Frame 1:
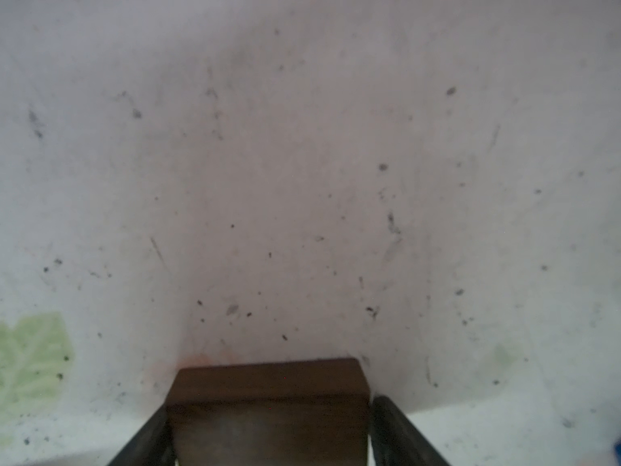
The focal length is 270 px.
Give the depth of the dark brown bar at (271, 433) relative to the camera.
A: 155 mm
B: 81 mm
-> B: 81 mm
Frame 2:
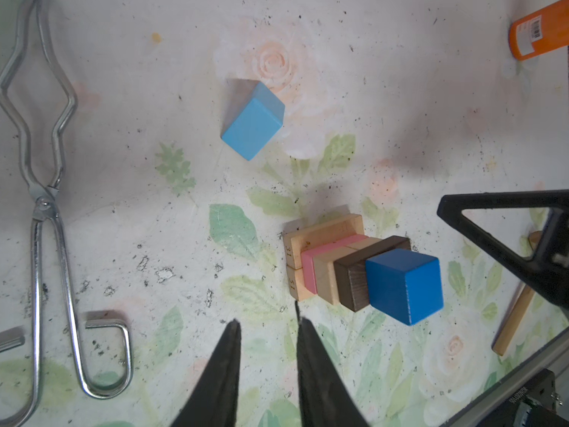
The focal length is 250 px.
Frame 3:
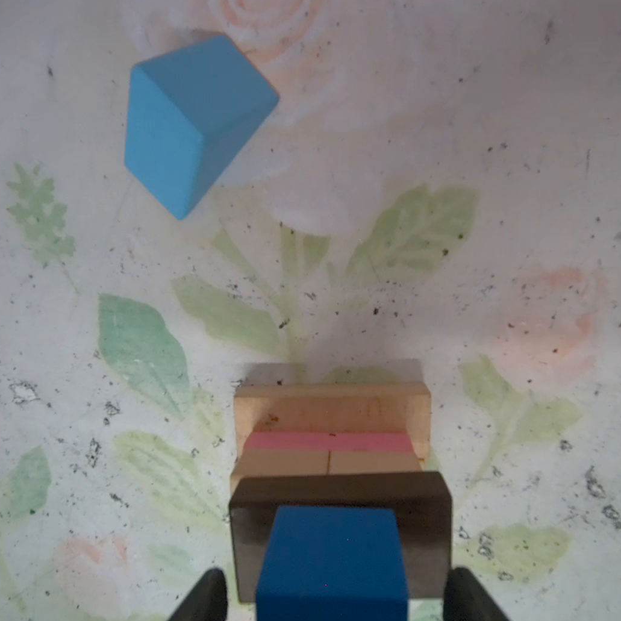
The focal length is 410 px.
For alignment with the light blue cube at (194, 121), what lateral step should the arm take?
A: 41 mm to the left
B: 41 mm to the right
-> A: 41 mm to the left
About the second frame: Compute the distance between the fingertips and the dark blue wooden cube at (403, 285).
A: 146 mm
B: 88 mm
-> B: 88 mm
